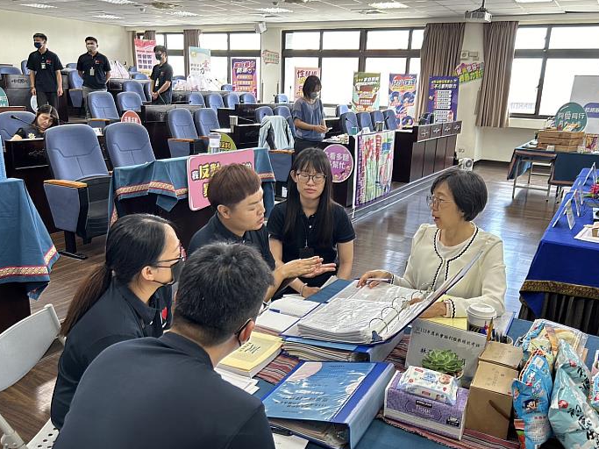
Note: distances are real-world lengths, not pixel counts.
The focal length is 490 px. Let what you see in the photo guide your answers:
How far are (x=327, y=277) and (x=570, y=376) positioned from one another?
4.98 feet

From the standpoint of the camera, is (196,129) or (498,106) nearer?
(196,129)

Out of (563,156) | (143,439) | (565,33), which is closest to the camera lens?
(143,439)

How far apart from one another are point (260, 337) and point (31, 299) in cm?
253

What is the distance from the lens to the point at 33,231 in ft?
8.73

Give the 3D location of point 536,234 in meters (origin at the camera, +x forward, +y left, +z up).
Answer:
(5.29, -2.63, -0.11)

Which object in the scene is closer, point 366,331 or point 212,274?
point 212,274

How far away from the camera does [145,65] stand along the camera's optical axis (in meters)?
13.4

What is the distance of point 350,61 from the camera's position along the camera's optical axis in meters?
12.1

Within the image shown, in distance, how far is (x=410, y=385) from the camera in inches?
42.9

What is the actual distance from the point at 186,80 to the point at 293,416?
1210cm

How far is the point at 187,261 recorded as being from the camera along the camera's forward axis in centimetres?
102

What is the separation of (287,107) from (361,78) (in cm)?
204

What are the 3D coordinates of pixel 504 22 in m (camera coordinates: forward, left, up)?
(9.64, -4.12, 4.06)

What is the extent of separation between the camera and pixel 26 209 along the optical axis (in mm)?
2656

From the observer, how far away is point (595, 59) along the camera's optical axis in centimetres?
924

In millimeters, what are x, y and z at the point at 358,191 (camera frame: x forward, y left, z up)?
(5662, -689, 384)

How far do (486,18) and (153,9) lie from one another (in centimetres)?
748

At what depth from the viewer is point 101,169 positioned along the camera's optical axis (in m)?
4.34

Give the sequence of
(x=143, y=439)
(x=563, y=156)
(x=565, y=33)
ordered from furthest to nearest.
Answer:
(x=565, y=33) → (x=563, y=156) → (x=143, y=439)

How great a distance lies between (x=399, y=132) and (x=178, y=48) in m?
10.5

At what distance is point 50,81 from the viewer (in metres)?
7.71

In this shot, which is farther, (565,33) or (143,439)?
(565,33)
